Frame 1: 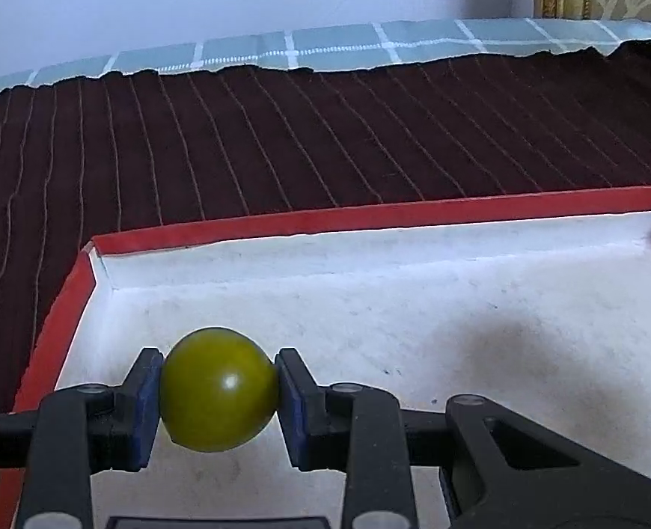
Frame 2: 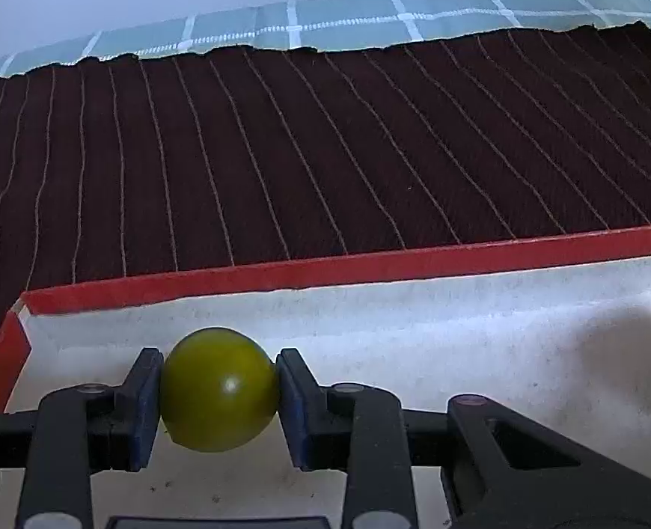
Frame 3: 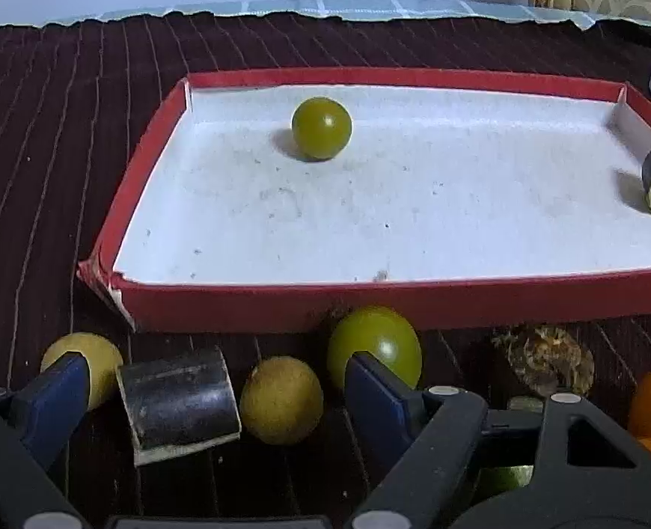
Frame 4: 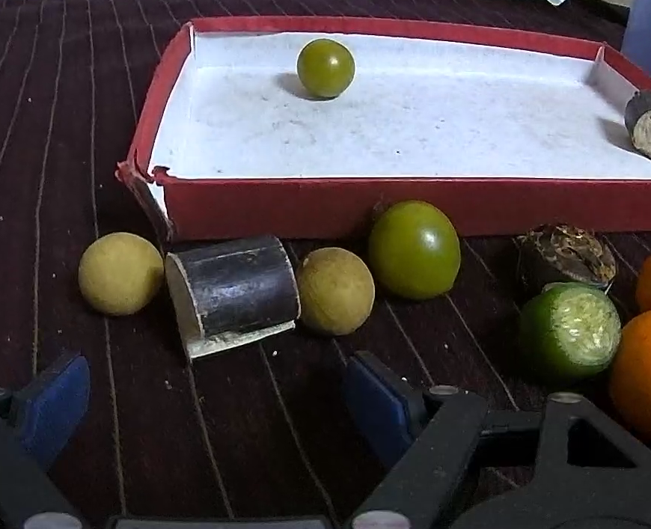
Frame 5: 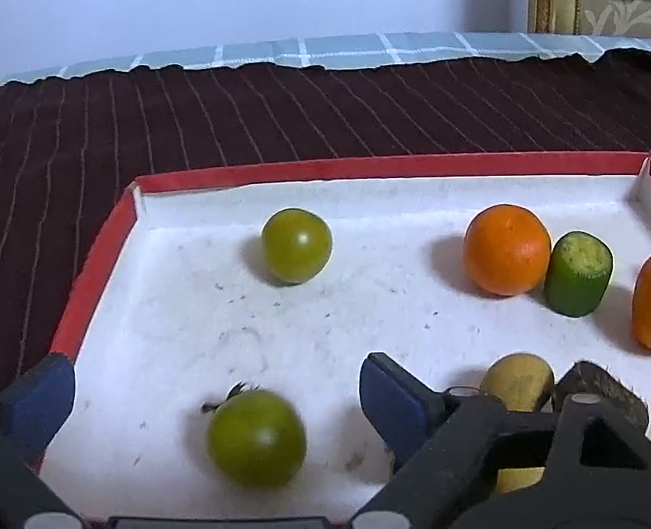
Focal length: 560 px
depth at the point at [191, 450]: 20 cm
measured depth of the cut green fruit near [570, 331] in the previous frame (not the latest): 16 cm
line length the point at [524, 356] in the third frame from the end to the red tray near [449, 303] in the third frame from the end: 3 cm
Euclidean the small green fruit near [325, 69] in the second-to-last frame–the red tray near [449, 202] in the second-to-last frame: 14 cm
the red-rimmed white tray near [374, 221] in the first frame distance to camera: 25 cm
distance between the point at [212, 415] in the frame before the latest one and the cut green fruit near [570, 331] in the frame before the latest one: 11 cm
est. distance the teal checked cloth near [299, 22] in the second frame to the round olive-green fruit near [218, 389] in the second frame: 36 cm
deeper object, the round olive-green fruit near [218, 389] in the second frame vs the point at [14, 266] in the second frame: the point at [14, 266] in the second frame
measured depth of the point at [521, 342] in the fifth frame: 24 cm
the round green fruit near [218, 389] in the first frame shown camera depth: 13 cm
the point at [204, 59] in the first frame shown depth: 48 cm
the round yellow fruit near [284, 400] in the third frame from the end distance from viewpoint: 17 cm
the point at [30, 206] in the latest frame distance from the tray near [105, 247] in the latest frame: 12 cm
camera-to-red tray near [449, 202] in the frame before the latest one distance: 20 cm
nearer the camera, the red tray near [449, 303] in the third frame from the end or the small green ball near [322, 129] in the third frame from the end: the red tray
